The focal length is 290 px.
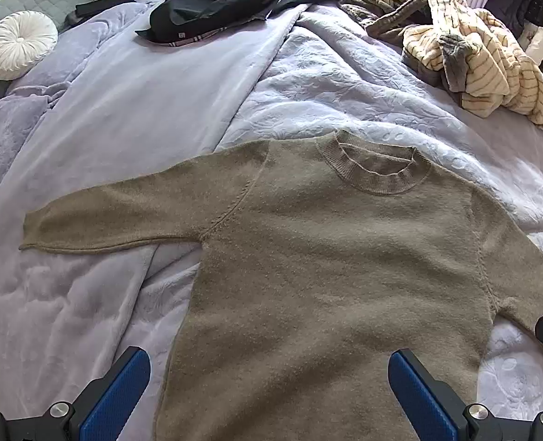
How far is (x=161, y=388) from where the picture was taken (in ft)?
0.991

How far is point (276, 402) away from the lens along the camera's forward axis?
0.283 m

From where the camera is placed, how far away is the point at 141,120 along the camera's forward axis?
510 mm

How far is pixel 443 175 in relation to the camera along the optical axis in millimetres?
384

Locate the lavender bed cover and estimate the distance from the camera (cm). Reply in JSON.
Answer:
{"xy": [135, 104], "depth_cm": 53.3}

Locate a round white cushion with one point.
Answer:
(18, 45)

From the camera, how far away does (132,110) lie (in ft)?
1.722

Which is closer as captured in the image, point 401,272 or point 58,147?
point 401,272

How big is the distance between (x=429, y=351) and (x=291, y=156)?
1.105ft

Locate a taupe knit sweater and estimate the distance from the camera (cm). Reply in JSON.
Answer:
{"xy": [311, 284], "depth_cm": 35.3}

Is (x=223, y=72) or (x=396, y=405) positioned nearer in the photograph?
(x=396, y=405)

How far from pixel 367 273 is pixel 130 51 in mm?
847

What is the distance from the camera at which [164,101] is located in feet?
1.738

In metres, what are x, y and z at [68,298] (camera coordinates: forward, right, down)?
(0.363, -0.326, 0.111)

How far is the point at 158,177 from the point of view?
0.451m

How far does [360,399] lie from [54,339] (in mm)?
460

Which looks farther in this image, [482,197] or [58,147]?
[58,147]

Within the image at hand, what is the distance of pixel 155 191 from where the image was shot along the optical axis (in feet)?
1.435

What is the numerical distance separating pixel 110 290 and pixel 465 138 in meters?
0.640

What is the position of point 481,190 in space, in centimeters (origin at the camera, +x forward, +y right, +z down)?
(36.1, 32.7, -6.2)
